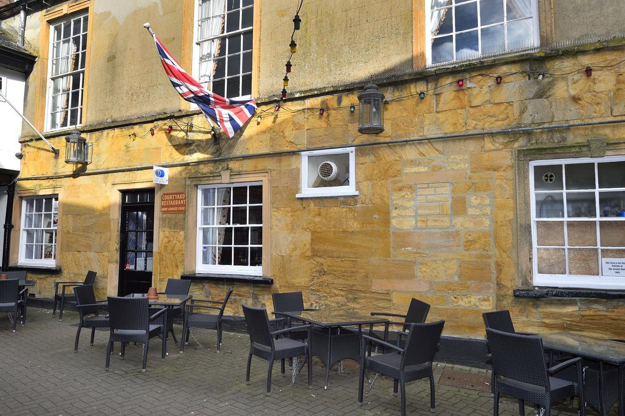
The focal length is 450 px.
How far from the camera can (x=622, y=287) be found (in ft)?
17.5

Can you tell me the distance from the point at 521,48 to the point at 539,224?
7.90 ft

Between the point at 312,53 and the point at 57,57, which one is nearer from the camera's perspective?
the point at 312,53

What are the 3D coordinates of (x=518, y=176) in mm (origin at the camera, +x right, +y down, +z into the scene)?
(2664, -404, 5871)

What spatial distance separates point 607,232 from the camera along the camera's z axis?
5590 mm

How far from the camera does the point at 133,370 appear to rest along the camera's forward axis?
5.56 meters

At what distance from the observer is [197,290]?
8.26 meters

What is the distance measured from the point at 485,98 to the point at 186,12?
604 cm

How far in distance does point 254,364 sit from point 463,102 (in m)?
4.51

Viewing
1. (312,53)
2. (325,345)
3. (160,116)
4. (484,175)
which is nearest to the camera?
(325,345)

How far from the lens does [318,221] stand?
7.20 m

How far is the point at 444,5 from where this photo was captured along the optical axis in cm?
681

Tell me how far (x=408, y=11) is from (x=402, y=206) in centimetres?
291

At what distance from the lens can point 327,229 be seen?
7.11m

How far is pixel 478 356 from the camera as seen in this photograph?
5.88m

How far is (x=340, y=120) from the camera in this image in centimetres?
713

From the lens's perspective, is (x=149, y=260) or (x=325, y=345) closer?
(x=325, y=345)

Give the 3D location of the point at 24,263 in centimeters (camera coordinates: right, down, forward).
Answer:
(-698, 136, 1104)

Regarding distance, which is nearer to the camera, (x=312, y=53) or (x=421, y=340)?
(x=421, y=340)

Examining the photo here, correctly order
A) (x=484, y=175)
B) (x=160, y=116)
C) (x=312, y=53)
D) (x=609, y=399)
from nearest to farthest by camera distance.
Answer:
(x=609, y=399) < (x=484, y=175) < (x=312, y=53) < (x=160, y=116)

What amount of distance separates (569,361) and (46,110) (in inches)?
471

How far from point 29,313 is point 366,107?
8277 mm

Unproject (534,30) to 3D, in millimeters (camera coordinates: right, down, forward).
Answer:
(3002, -2403, 6147)
